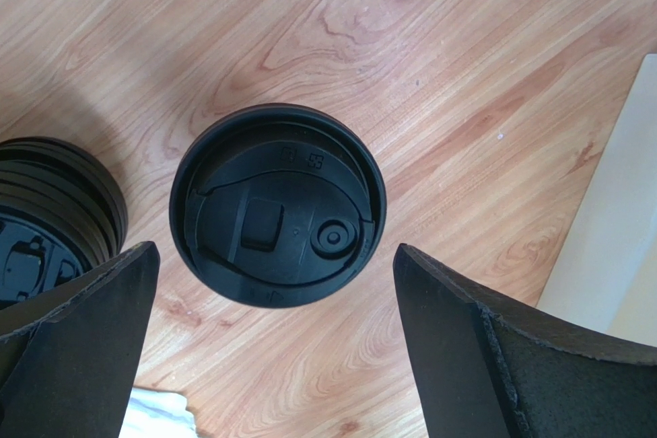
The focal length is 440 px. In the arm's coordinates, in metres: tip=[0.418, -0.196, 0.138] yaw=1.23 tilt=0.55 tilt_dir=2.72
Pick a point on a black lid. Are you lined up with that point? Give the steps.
Black lid: at (279, 191)
Going straight down, the gripper lands at: (273, 231)
Gap right in the image ≈ 0.002 m
Gap up in the image ≈ 0.016 m
Image right, in the arm's axes = (cos(yaw), sin(yaw)) = (cos(1.23), sin(1.23)) = (0.334, 0.942)
Image up, in the arm's axes = (-sin(yaw), cos(yaw)) = (-0.942, 0.334)
Move = gap right * image right + gap up * image up = 0.002 * (0.334, 0.942) + 0.016 * (-0.942, 0.334) = (-0.014, 0.007) m
Goal = tip + move = (0.418, -0.196) + (-0.014, 0.007) = (0.404, -0.189) m
Length of the move = sqrt((-0.014)^2 + 0.007^2) = 0.016 m
Lined up (within 0.02 m)? 0.016 < 0.02, so yes
